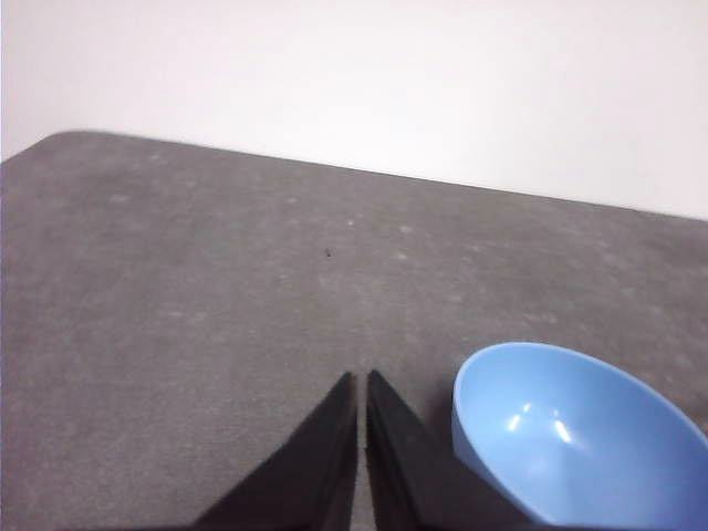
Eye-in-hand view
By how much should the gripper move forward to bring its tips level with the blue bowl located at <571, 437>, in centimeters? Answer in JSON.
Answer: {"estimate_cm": 15.1}
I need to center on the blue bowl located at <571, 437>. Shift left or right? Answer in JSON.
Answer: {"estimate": "right"}
